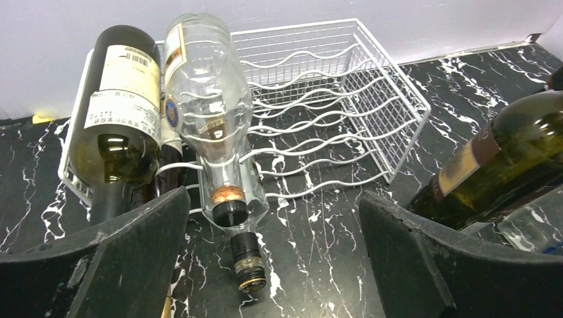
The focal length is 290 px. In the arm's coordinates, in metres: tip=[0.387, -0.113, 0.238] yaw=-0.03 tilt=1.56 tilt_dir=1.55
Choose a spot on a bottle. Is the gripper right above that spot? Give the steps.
Bottle: at (503, 170)
Where the gripper would land: (269, 301)
Offset right in the image ≈ 0.201 m
Offset up in the image ≈ 0.070 m
Image right, in the arm's axes = (cos(yaw), sin(yaw)) = (cos(-0.03), sin(-0.03)) = (1.000, -0.030)
Image up, in the arm's axes = (-sin(yaw), cos(yaw)) = (0.030, 1.000)
Move = offset right × image right + offset up × image up = 0.201 × (1.000, -0.030) + 0.070 × (0.030, 1.000) = (0.203, 0.064) m
New position = tip + move = (0.387, -0.113) + (0.203, 0.064) = (0.590, -0.049) m
Length of the move = √(0.203² + 0.064²) = 0.213 m
Lined up (within 0.02 m)? 0.213 ≥ 0.02, so no
